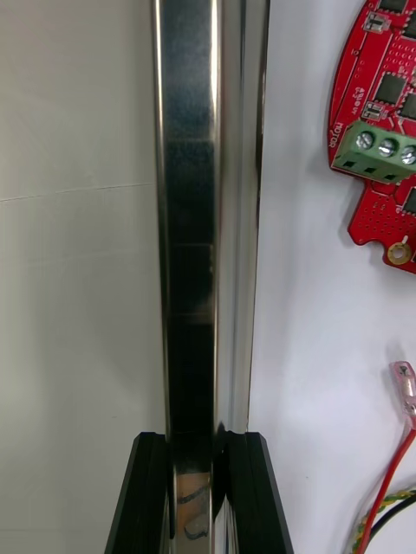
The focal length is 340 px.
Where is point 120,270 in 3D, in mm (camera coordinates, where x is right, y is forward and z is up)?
(-24, 101, 2)

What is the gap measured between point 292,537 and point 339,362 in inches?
3.09

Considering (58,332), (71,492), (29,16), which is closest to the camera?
(29,16)

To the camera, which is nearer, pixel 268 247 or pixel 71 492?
pixel 268 247

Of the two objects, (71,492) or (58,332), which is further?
(71,492)

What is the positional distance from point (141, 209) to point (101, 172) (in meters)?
0.01

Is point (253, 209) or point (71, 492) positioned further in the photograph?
point (71, 492)

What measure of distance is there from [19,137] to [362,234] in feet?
0.32

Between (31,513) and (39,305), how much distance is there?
0.301 feet

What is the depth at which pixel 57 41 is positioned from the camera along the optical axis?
8.5 cm

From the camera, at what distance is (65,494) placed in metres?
0.13

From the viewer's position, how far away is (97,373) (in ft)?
0.37

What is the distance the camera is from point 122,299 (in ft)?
0.34

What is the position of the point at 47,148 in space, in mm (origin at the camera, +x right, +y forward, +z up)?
(-41, 92, 35)

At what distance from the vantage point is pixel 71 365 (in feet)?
0.37

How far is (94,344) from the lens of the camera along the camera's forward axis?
109 millimetres

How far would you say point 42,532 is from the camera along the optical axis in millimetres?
138

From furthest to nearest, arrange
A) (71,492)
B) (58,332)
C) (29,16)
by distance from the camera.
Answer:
(71,492) → (58,332) → (29,16)

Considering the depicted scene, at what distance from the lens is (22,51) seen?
0.09m

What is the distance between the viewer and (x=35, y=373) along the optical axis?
0.11 meters

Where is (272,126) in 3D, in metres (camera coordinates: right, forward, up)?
(0.018, 0.087, 0.038)

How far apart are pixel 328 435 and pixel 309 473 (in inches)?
0.68
